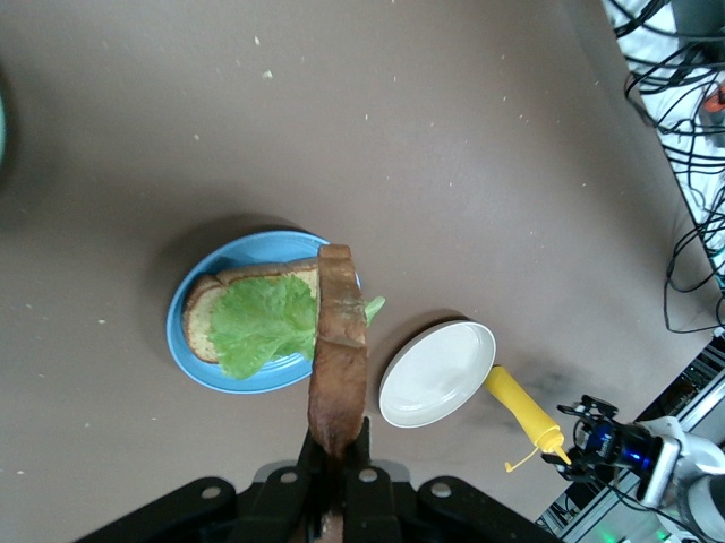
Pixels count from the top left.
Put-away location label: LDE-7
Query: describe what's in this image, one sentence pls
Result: A black gripper holds a brown bacon-like strip over a blue plate with bread and lettuce, next to an empty white dish and a yellow squeeze bottle on a brownish-grey table.
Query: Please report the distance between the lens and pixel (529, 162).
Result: Somewhere near 531 mm.
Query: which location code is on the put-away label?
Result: LDE-7
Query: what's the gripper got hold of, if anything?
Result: a long brown strip, looks like bacon
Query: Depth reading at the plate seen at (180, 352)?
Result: Estimated at 431 mm.
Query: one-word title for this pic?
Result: Sandwich
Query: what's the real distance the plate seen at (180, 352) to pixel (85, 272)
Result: They're about 115 mm apart.
